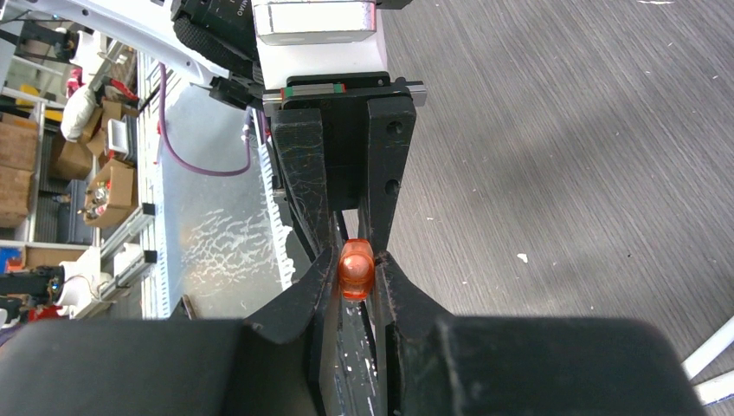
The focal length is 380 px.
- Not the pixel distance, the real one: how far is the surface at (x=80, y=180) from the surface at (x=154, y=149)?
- 3517 mm.
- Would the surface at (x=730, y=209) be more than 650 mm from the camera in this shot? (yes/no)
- No.
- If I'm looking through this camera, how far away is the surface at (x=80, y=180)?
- 3609 mm.
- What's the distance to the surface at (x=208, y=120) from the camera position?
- 756 mm.
